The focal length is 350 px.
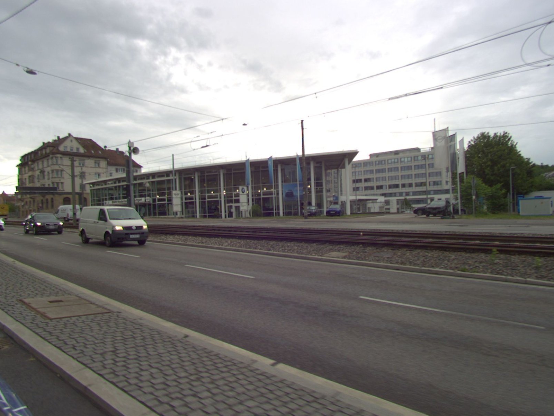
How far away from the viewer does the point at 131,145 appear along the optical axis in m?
22.1

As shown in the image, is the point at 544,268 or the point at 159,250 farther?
the point at 159,250

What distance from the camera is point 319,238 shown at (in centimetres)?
1636

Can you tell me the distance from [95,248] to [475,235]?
18.0 m

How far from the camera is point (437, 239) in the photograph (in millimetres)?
15467

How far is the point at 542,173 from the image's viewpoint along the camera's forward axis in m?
66.7

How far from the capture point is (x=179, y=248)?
16386mm

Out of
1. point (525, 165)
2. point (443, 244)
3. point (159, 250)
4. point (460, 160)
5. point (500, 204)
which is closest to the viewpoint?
point (443, 244)

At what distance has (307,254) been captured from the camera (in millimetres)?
12874

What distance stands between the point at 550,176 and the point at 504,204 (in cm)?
3166

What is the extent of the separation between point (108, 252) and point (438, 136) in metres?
30.1

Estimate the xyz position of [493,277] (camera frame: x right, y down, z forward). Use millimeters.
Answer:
(5453, 1698, 8912)

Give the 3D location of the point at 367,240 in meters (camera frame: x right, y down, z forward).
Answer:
(3.89, 1.33, 14.98)

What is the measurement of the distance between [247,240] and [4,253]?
11074mm

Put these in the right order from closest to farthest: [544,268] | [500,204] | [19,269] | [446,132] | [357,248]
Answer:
[544,268], [19,269], [357,248], [446,132], [500,204]

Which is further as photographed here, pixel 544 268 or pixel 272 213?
pixel 272 213

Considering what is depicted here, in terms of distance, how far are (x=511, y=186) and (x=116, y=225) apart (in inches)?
1983

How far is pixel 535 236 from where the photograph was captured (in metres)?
14.7

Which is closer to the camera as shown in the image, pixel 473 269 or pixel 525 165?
pixel 473 269

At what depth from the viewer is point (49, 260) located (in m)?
12.5

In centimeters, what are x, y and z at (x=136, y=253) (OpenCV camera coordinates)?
(-607, 192, 1472)

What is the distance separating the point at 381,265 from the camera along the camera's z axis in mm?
10721

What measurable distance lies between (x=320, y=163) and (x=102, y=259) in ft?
157
